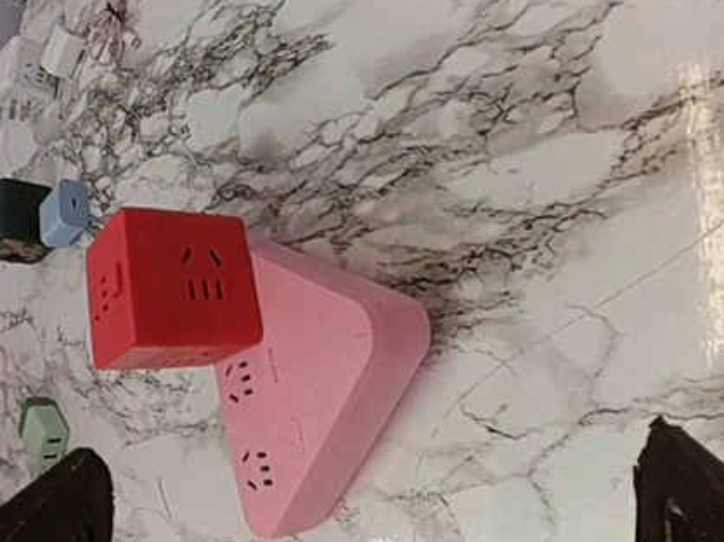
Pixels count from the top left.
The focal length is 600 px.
1. Packing a shelf left to right in the order shown in the photo, does the red cube socket @ (168,274) go in before or after the light green USB plug cube @ (45,432)? Format: JSON
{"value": "after"}
2. Which direction would be a mistaken instruction for sliding from the red cube socket @ (168,274) over to the light green USB plug cube @ (45,432) in this image, right or left? Format: JSON
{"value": "right"}
3. If a photographer sorted just the light green USB plug cube @ (45,432) and the red cube socket @ (168,274) into near and far layers, would the red cube socket @ (168,274) go in the background or the foreground? Format: JSON
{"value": "the foreground"}
4. If you scatter-plot the objects' pixel coordinates on matplotlib's default y-up axes without inverting them, which of the light green USB plug cube @ (45,432) or the red cube socket @ (168,274) is plotted higher? Format: JSON
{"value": "the light green USB plug cube"}
